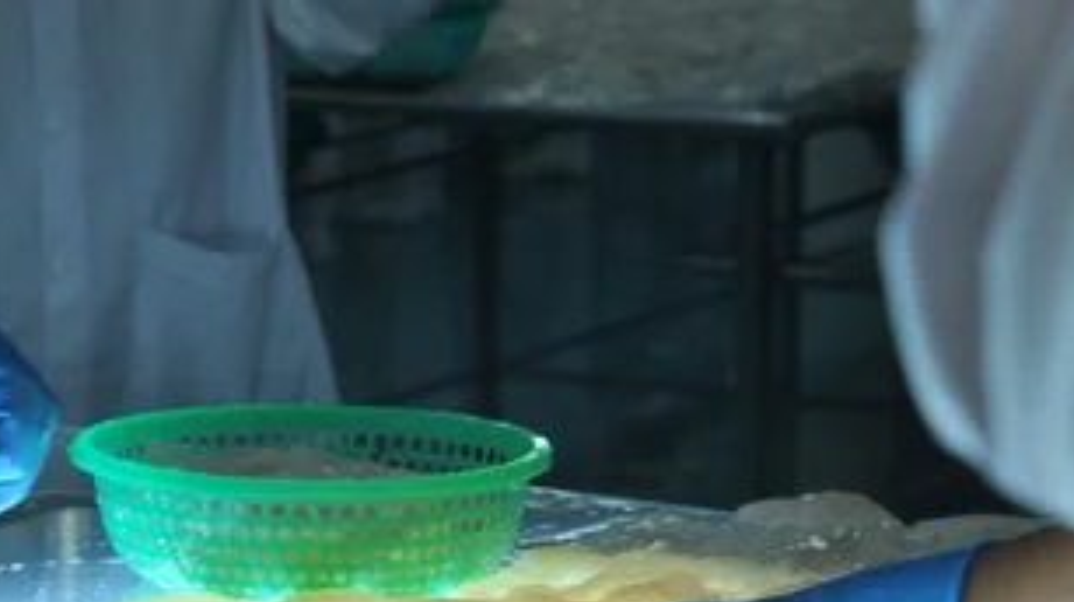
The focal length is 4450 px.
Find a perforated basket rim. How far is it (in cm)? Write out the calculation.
Position in the image: (302, 421)
Edges: (68, 449), (554, 456)
Apparent span = sqrt((554 - 68)**2 + (456 - 449)**2) = 486 px
Actual span ~ 27.9 cm
Distance from the camera = focal length * actual span / apparent span = 4450 * 27.9 / 486 = 255.5 cm
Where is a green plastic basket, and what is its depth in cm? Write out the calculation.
Position in the image: (313, 512)
Edges: (96, 498), (523, 502)
Apparent span = sqrt((523 - 96)**2 + (502 - 498)**2) = 427 px
Actual span ~ 23.9 cm
Distance from the camera = focal length * actual span / apparent span = 4450 * 23.9 / 427 = 249.1 cm
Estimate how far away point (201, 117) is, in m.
3.332
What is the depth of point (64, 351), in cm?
324.2
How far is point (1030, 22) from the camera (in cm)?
149.3
